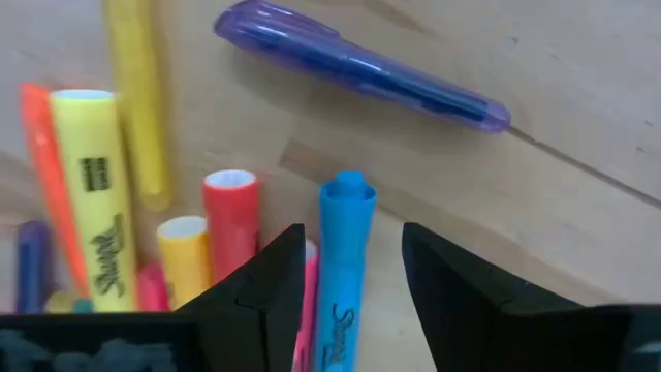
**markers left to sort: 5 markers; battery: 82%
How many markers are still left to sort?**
5 markers

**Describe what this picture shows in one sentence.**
Brightly coloured markers and pens lie on a wooden surface, with a dark gripper reaching in from the bottom.

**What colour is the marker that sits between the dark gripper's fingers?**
light blue

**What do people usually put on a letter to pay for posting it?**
a postage stamp

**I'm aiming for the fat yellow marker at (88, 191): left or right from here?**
left

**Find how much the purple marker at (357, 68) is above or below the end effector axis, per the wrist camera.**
up 5.3 centimeters

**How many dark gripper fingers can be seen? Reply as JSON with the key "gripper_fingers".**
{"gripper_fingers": 2}

